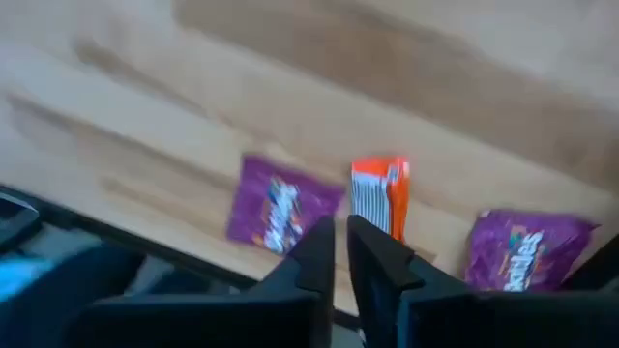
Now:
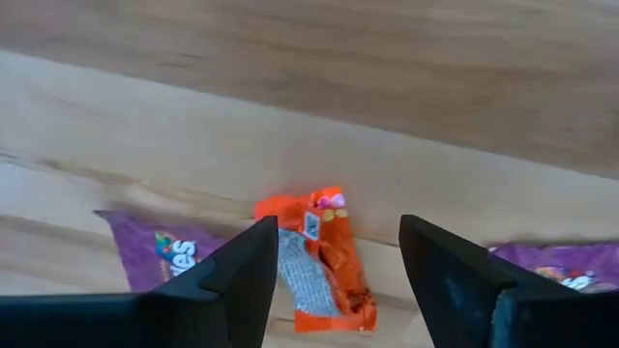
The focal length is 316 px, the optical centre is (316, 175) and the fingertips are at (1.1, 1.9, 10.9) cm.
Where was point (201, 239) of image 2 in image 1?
[305, 185]
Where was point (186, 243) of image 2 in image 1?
[291, 188]
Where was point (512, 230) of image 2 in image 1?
[498, 199]
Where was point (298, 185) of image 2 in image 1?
[381, 151]
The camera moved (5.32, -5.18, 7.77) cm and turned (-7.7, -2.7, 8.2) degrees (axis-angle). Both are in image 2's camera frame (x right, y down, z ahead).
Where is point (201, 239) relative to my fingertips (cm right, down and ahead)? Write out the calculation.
Same point in image 1: (305, 185)
Lens distortion: small
With the camera's turn undone = (305, 185) rotated by (7.7, 2.7, -8.2) degrees = (318, 143)
Parallax in x = 318 - 201 = 117 px
Pixels from centre = 318 - 316 = 2 px
Depth = (focal length * move right - pixels from centre * move ahead) / parallax = (316 * 5.32 - 2 * 7.77) / 117 = (1681.12 - 15.54) / 117 = 1665.58 / 117 = 14.2 cm
Right of the camera = (x - centre x) * depth / focal length = (201 - 316) * 14.2 / 316 = -5.2 cm
Down from the camera = (y - centre y) * depth / focal length = (239 - 175) * 14.2 / 316 = 2.9 cm
Offset = (right, down, depth) - fingertips = (-5.2, 2.9, 14.2) - (1.1, 1.9, 10.9) = (-6.3, 1.0, 3.3) cm
Between the fingers? no
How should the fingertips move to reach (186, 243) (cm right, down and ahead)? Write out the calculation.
Same point in image 1: (291, 188)
Lens distortion: small
With the camera's turn undone = (291, 188) rotated by (7.7, 2.7, -8.2) degrees = (305, 148)
Parallax in x = 305 - 186 = 119 px
Pixels from centre = 305 - 316 = -11 px
Depth = (focal length * move right - pixels from centre * move ahead) / parallax = (316 * 5.32 - (-11) * 7.77) / 119 = (1681.12 - (-85.47)) / 119 = 1766.59 / 119 = 14.8 cm
Right of the camera = (x - centre x) * depth / focal length = (186 - 316) * 14.8 / 316 = -6.1 cm
Down from the camera = (y - centre y) * depth / focal length = (243 - 175) * 14.8 / 316 = 3.2 cm
Offset = (right, down, depth) - fingertips = (-6.1, 3.2, 14.8) - (1.1, 1.9, 10.9) = (-7.2, 1.3, 3.9) cm
Between the fingers? no
